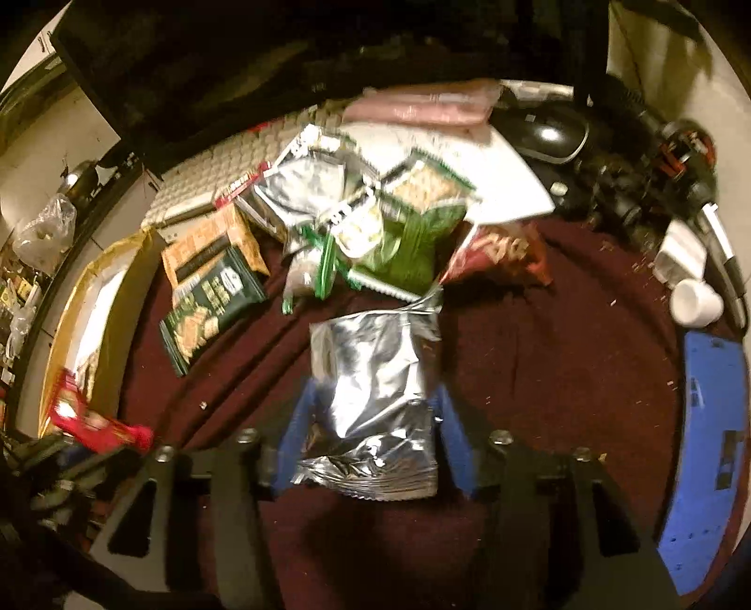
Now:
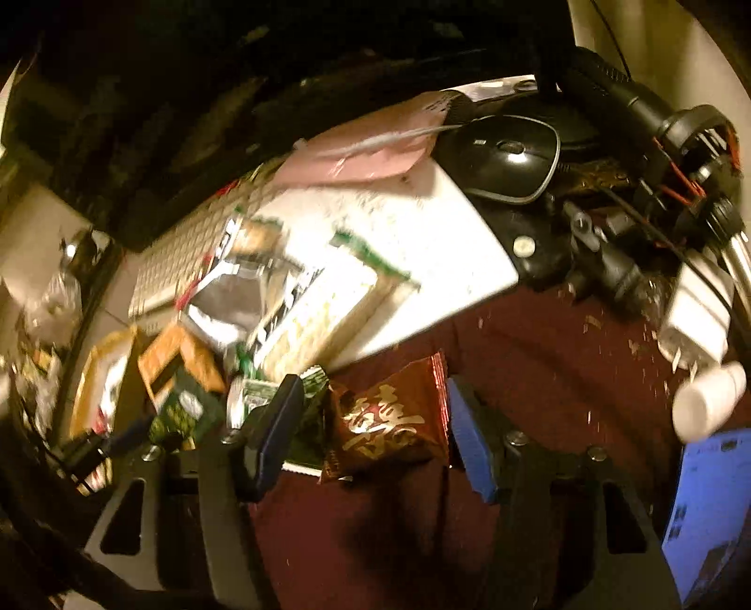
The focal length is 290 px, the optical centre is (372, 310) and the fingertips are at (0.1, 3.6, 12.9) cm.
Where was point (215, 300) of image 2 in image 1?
[288, 183]
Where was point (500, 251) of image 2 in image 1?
[541, 189]
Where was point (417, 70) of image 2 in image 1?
[469, 60]
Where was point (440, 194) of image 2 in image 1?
[495, 146]
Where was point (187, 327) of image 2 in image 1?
[241, 211]
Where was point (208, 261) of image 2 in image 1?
[265, 167]
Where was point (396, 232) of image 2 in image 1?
[461, 163]
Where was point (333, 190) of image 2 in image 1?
[404, 127]
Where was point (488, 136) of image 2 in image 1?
[537, 114]
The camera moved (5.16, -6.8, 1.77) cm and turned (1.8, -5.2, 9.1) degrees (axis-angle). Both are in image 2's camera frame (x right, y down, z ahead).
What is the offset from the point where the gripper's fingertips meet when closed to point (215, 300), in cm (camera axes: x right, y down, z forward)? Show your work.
Same point in image 1: (288, 183)
Lens distortion: too large to triangulate
Estimated depth: about 17.6 cm
Right of the camera: about -10.7 cm
Down from the camera: about -0.7 cm
Offset = (right, down, depth) - fingertips = (-10.7, -0.7, 17.6) - (0.1, 3.6, 12.9) = (-10.8, -4.3, 4.7) cm
If I closed now, would that point be between the fingertips? no
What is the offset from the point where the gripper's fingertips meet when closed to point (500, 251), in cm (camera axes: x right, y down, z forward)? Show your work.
Same point in image 1: (541, 189)
Lens distortion: too large to triangulate
Estimated depth: about 14.2 cm
Right of the camera: about 6.8 cm
Down from the camera: about -3.2 cm
Offset = (right, down, depth) - fingertips = (6.8, -3.2, 14.2) - (0.1, 3.6, 12.9) = (6.7, -6.8, 1.3) cm
If I closed now, would that point be between the fingertips? no
